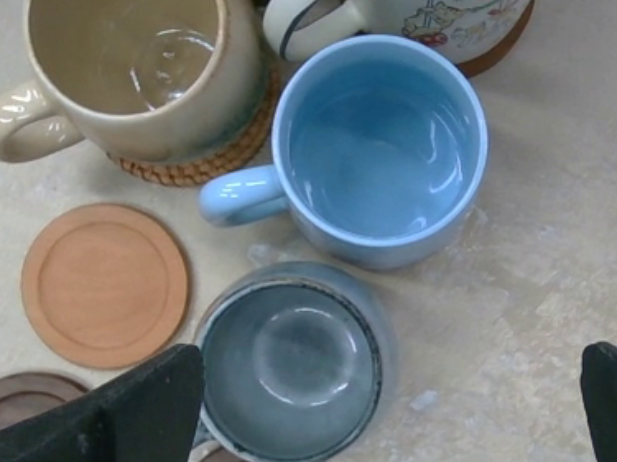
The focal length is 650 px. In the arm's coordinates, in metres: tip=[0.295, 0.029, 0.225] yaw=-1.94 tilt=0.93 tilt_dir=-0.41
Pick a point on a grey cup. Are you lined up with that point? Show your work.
Grey cup: pixel (290, 360)
Going straight down, the gripper lands at: (379, 335)
Gap right in the image ≈ -0.046 m
Gap up in the image ≈ -0.017 m
Image right, in the arm's axes = (cos(yaw), sin(yaw)) = (cos(-1.94), sin(-1.94)) = (-0.361, -0.933)
Image up, in the arm's axes = (-sin(yaw), cos(yaw)) = (0.933, -0.361)
Move = gap right * image right + gap up * image up = -0.046 * (-0.361, -0.933) + (-0.017) * (0.933, -0.361) = (0.001, 0.049) m
Target = tip + move = (0.295, 0.029) + (0.001, 0.049) = (0.296, 0.078) m
Distance to move = sqrt(0.001^2 + 0.049^2) = 0.049 m
Lined up (within 0.02 m)? 0.049 >= 0.02, so no
